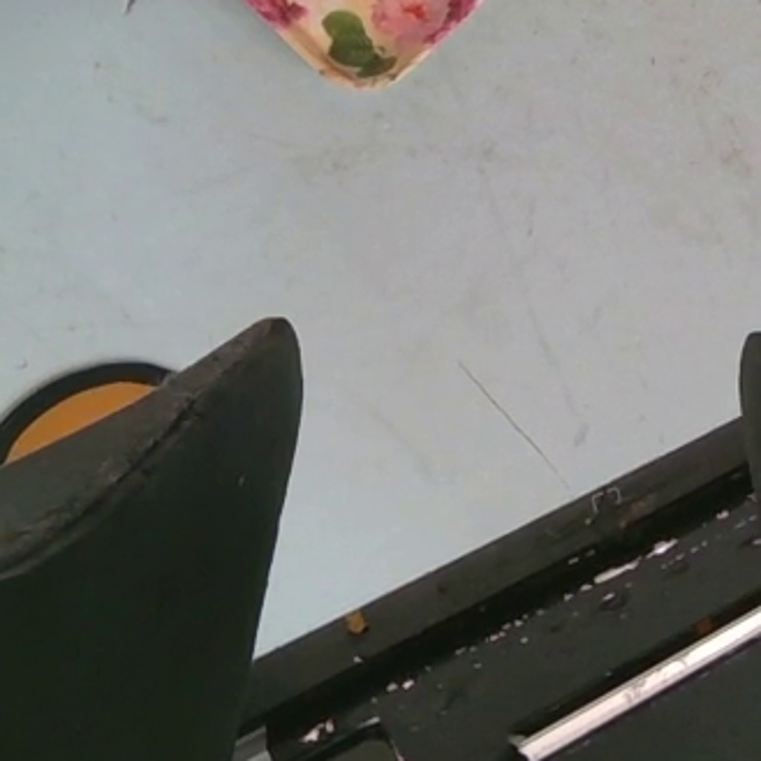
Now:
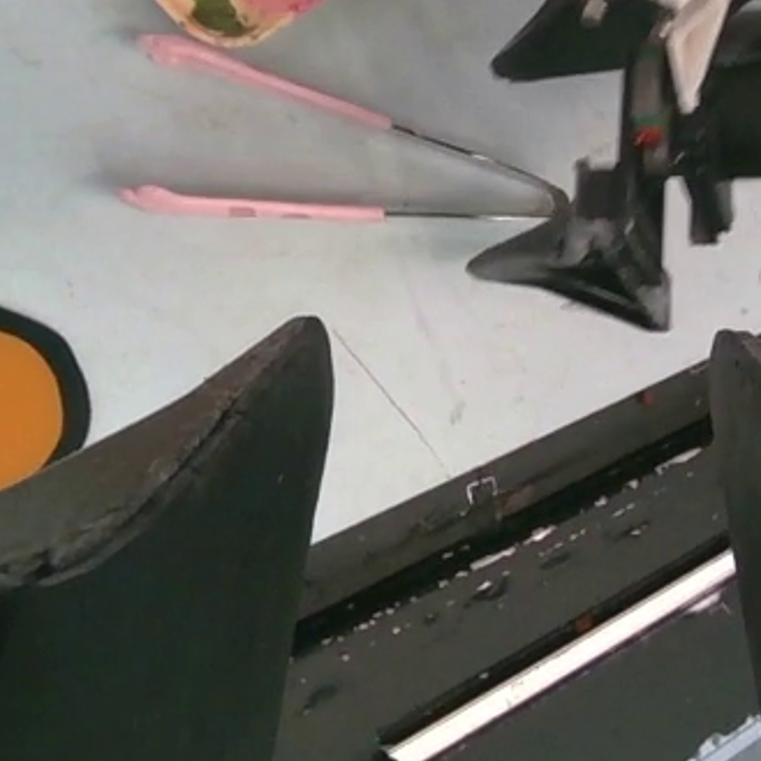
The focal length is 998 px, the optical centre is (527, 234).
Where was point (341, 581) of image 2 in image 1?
[473, 587]
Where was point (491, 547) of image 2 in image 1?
[615, 558]
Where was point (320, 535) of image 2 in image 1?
[452, 556]
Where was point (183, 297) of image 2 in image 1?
[317, 341]
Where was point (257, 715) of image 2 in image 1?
on the gripper
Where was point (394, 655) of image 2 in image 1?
[523, 662]
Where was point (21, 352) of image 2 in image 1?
hidden
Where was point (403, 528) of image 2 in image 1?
[530, 546]
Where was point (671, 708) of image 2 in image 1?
out of view
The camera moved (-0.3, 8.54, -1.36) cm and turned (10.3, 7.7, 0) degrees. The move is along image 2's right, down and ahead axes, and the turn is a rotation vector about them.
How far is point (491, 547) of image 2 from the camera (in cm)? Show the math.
Match in image 1: (615, 558)
Lens distortion: small
Without the rotation = (615, 558) rotated by (-10.3, -7.7, 0) degrees = (482, 770)
Disparity in y = 770 - 547 = 223 px
Pixels from centre = 770 - 234 = 536 px
Depth = (focal length * move down - pixels from centre * move ahead) / disparity = (998 * 8.54 - 536 * (-1.36)) / 223 = (8522.92 - (-728.96)) / 223 = 9251.88 / 223 = 41.5 cm
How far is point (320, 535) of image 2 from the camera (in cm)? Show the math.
Match in image 1: (452, 556)
Lens distortion: small
Without the rotation = (452, 556) rotated by (-10.3, -7.7, 0) degrees = (303, 778)
Disparity in y = 778 - 535 = 243 px
Pixels from centre = 778 - 234 = 544 px
Depth = (focal length * move down - pixels from centre * move ahead) / disparity = (998 * 8.54 - 544 * (-1.36)) / 243 = (8522.92 - (-739.84)) / 243 = 9262.76 / 243 = 38.1 cm
